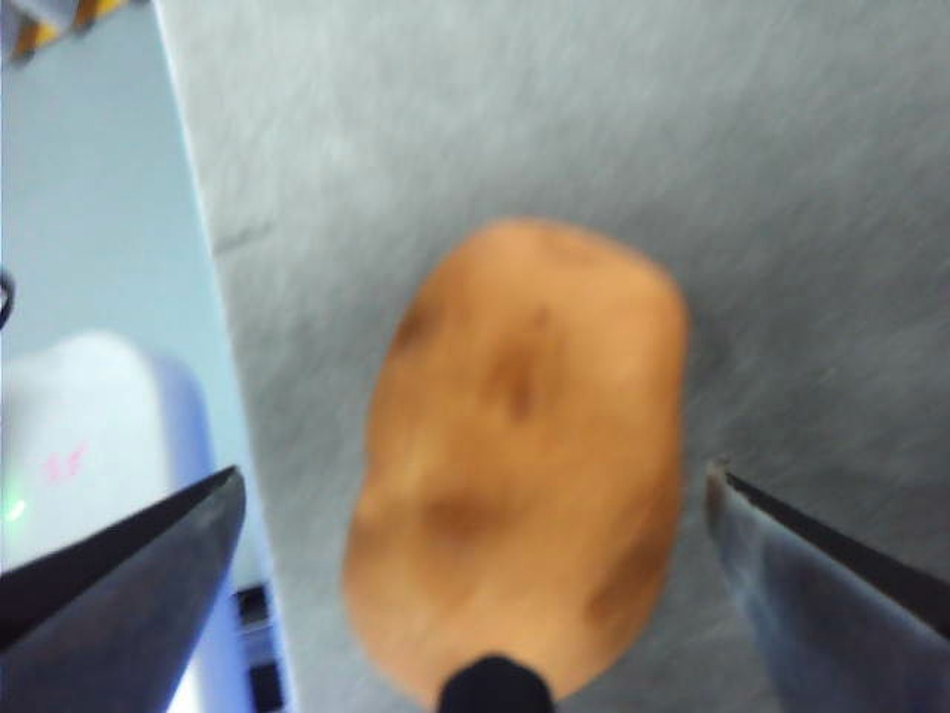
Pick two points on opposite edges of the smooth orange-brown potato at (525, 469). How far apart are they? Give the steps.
Actual size ≈ 5.6 cm
Endpoints: (367, 443), (679, 495)
Size in the image = √((679 − 367)² + (495 − 443)²) = 316 px
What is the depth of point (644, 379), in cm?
10.7
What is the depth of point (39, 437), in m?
0.20
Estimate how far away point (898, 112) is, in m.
0.15
